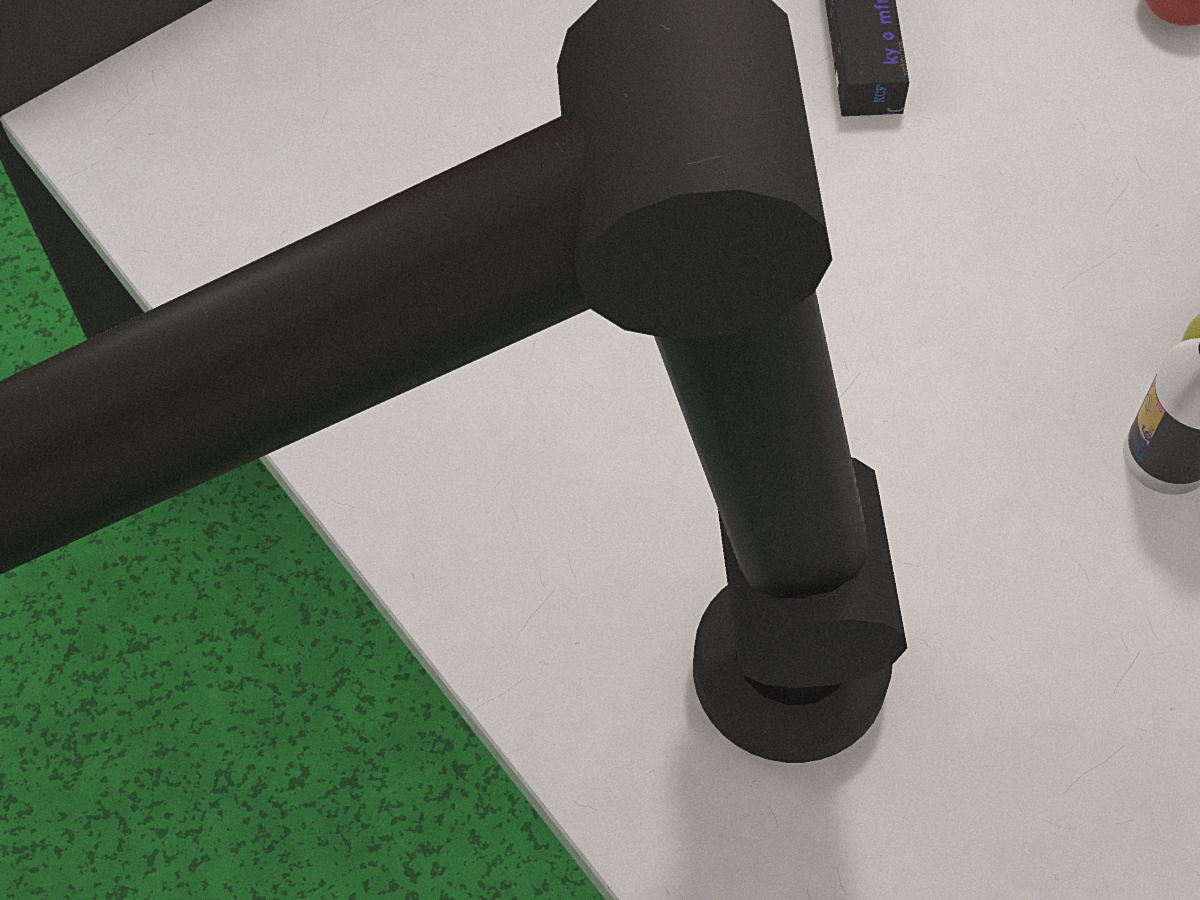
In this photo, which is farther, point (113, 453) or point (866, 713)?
point (866, 713)

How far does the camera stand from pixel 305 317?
2.217ft

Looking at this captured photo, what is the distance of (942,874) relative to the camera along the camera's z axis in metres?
1.080

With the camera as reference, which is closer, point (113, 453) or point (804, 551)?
point (113, 453)

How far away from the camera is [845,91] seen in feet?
4.398

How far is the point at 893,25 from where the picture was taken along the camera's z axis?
53.62 inches

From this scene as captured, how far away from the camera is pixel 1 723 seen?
1776 millimetres

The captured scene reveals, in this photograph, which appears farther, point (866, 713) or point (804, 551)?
point (866, 713)

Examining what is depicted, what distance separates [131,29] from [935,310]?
657mm

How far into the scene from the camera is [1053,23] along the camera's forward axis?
1409 millimetres

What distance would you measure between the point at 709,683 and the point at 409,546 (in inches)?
8.94

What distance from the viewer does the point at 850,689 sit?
3.615ft

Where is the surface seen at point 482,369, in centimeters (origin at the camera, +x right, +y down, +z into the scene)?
(-8.2, -5.6, 126.0)

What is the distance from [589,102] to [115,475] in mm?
233

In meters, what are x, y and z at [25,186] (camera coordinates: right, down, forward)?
(-0.463, -0.212, 1.448)

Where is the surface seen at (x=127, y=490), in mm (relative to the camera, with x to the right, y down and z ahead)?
(-186, 16, 707)

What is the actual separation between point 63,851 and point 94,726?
0.126m

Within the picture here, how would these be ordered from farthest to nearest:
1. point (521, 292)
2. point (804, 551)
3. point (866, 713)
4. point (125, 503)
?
point (866, 713), point (804, 551), point (125, 503), point (521, 292)

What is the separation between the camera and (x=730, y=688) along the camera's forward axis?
3.619 feet

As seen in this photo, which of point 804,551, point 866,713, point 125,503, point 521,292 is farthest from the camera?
point 866,713

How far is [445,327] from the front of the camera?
67.4 cm

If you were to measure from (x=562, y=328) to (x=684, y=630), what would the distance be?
0.247 m
